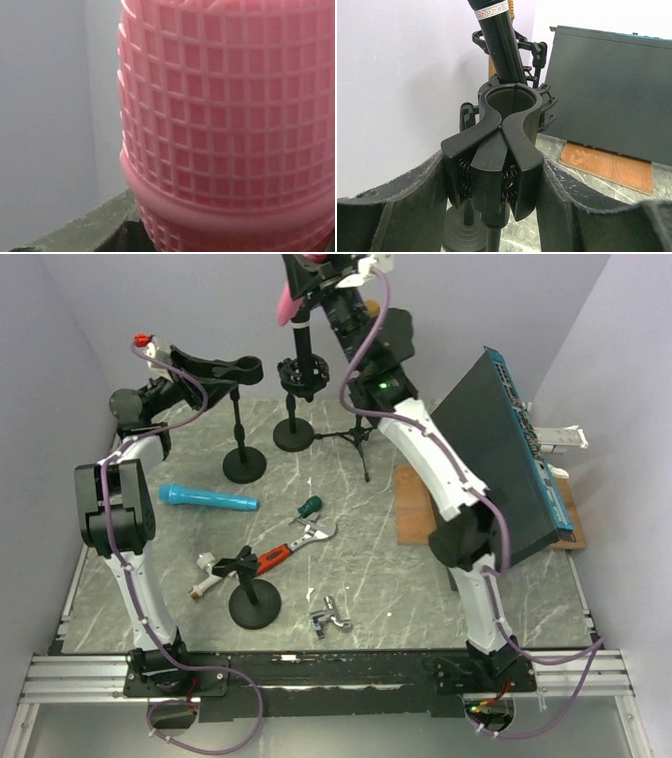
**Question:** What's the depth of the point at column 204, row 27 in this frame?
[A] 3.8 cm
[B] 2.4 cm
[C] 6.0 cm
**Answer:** C

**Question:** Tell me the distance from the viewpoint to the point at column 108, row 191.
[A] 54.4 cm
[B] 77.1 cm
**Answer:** B

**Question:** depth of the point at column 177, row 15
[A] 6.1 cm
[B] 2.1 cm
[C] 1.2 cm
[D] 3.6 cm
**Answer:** A

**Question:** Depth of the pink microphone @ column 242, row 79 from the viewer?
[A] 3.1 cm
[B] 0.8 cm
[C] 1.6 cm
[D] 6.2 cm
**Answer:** D

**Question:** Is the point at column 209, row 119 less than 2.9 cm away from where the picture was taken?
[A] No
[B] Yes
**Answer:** A

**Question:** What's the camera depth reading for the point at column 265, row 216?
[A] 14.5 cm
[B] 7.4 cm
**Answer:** B

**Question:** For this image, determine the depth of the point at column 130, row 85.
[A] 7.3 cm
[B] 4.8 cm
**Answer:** A

